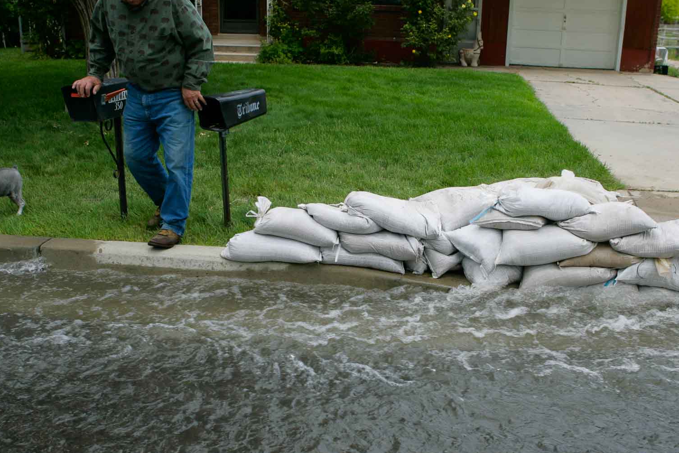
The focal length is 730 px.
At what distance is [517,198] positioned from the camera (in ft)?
14.4

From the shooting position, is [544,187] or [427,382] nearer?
[427,382]

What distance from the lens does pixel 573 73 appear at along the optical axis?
1647 centimetres

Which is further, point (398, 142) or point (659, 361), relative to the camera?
point (398, 142)

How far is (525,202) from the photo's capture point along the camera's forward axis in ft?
14.4

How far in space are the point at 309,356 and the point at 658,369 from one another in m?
1.73

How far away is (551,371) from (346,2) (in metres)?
13.5

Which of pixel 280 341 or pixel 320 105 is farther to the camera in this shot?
pixel 320 105

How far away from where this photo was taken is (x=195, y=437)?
302 centimetres

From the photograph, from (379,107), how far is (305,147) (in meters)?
2.61

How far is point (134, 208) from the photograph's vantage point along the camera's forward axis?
5.70 m

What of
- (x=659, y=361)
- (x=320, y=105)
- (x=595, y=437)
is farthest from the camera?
(x=320, y=105)

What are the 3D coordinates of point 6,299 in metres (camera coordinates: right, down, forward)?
(-2.01, 0.44, 4.40)

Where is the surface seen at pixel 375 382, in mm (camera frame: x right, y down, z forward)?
(173, 742, 3468)

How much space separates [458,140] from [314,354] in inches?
187

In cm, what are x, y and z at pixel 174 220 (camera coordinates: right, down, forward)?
(-112, -4, 490)

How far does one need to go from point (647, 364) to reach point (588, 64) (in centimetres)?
1558

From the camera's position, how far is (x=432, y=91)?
11.6 meters

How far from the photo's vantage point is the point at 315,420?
10.4 feet

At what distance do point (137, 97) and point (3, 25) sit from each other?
19.9m

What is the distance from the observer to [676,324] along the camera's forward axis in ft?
13.5

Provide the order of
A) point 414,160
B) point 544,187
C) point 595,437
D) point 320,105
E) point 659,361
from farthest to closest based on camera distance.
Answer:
point 320,105
point 414,160
point 544,187
point 659,361
point 595,437

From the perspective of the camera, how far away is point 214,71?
12.9m
